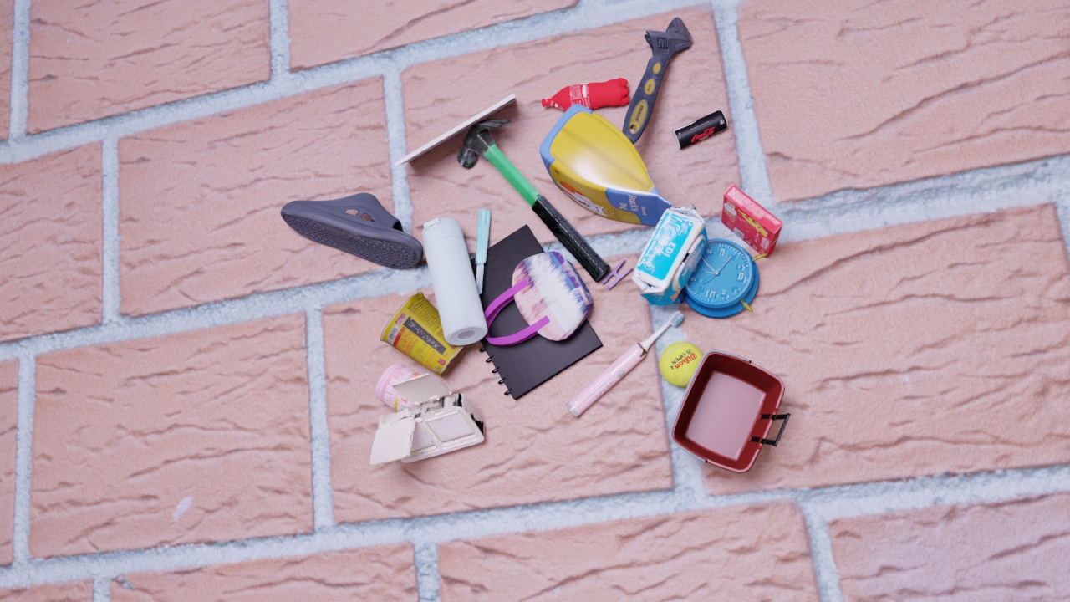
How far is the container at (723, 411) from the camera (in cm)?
101.9
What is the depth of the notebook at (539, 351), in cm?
120.4
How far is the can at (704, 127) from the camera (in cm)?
118.9
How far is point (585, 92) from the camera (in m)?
1.215
